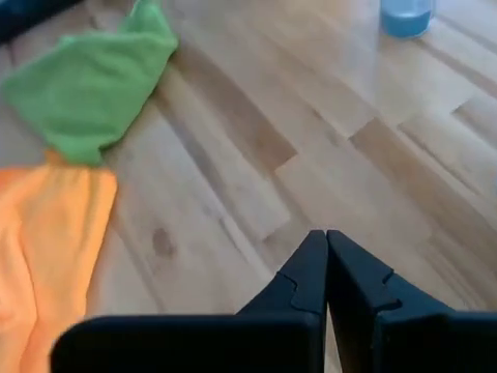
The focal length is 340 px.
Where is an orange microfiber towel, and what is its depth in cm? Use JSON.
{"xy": [34, 218], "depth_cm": 33.0}
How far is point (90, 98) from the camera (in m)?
0.369
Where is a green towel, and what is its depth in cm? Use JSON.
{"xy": [78, 93], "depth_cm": 37.1}
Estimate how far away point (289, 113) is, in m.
0.354
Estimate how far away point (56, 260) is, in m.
0.306
